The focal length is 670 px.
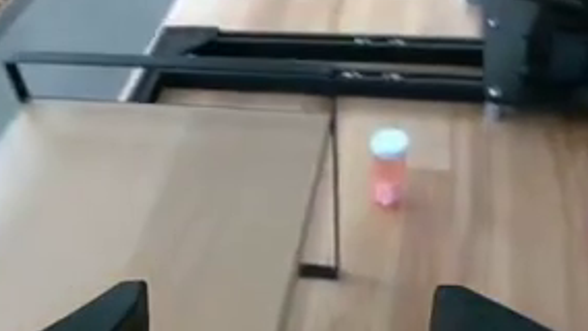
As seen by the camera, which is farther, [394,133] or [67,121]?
[394,133]

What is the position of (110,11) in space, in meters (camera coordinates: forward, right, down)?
(2.448, -0.676, -0.565)

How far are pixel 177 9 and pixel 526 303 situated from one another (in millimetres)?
506

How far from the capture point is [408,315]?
458 mm

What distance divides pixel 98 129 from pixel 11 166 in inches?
2.15

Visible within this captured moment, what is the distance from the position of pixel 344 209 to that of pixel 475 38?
0.234 m

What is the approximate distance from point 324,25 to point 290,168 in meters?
0.388

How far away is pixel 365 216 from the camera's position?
0.527m

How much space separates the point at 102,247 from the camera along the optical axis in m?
0.327

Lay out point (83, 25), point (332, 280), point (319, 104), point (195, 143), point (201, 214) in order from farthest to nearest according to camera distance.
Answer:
point (83, 25) → point (319, 104) → point (332, 280) → point (195, 143) → point (201, 214)

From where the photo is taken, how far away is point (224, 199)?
0.345m

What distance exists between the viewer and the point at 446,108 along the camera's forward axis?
0.611 metres

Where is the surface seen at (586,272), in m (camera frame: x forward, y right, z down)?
(0.472, 0.200, 0.074)

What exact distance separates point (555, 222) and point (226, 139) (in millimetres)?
269

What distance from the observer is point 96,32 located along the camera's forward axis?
7.702 ft

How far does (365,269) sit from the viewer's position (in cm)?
48.9

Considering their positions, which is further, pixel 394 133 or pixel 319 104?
pixel 319 104

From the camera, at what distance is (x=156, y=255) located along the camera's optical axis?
12.64 inches

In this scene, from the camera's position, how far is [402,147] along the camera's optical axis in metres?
0.495

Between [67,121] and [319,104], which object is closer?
[67,121]

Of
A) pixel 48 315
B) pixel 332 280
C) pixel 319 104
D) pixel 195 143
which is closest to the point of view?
pixel 48 315

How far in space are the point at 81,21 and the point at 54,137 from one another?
218.1 cm

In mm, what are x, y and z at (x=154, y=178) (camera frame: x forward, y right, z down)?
(359, -76, 7)
